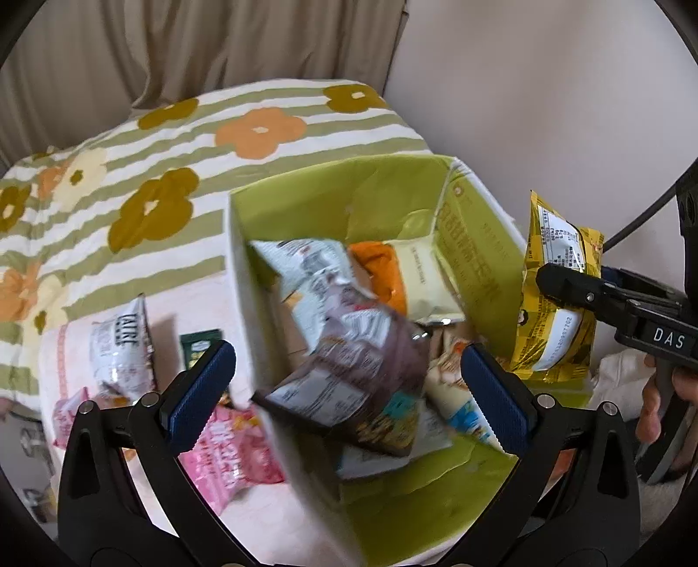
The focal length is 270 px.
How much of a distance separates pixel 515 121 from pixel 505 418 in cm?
87.6

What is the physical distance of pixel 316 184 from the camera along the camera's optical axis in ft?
0.819

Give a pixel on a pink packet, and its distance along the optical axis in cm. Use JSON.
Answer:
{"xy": [231, 449], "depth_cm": 17.1}

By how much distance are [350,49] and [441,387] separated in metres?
1.296

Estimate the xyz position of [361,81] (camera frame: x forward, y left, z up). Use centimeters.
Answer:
(106.2, -5.1, 89.2)

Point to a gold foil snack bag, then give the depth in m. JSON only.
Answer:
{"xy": [539, 326], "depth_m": 0.147}

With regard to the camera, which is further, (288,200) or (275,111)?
(275,111)

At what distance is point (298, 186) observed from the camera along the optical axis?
0.791 feet

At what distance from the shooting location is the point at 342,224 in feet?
1.008

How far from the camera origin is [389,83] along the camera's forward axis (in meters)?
1.057

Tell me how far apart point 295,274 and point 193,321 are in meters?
0.155

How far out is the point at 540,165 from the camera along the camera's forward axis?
608 millimetres

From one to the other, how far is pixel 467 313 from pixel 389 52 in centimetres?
122.6

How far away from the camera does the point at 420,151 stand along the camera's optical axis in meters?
0.771

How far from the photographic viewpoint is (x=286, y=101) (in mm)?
840

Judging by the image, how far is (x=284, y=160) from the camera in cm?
69.5

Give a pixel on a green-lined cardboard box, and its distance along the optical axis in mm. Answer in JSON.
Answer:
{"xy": [332, 175], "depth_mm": 252}

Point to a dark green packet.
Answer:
[199,349]

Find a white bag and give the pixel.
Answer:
(122,349)

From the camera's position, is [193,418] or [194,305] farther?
[194,305]

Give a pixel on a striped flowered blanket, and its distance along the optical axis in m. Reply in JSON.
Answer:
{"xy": [175, 144], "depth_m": 0.679}

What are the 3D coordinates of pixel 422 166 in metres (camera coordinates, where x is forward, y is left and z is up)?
(0.283, -0.081, 0.115)

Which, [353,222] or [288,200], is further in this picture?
[353,222]
